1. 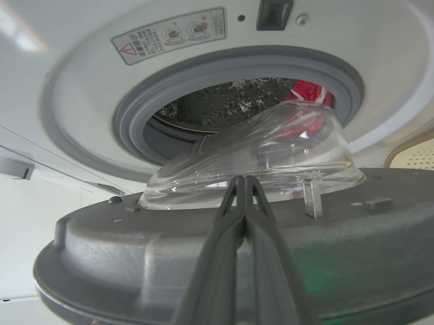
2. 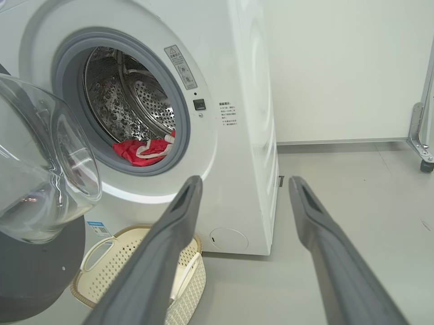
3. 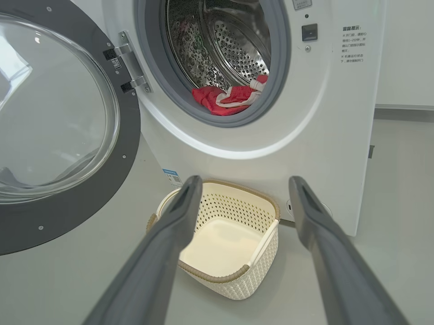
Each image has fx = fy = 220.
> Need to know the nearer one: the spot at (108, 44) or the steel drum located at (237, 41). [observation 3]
It's the spot at (108, 44).
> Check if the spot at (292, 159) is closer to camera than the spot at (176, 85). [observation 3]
yep
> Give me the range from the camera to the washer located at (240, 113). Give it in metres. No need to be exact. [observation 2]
It's 0.40 m away.
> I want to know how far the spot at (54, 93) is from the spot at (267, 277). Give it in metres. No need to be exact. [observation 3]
My estimate is 0.56 m.
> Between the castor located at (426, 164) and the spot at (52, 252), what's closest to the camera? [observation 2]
Going with the spot at (52, 252).
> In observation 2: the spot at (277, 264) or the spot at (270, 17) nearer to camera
The closer one is the spot at (277, 264).
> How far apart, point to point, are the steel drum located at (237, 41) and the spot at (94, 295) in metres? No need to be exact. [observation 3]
The distance is about 0.78 m.
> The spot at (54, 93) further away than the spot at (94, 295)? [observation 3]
nope
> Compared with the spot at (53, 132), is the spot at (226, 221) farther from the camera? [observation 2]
yep
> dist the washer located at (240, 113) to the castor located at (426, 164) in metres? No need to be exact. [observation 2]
0.73 m or so.
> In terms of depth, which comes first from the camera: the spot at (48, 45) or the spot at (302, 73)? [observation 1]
The spot at (48, 45) is nearer.
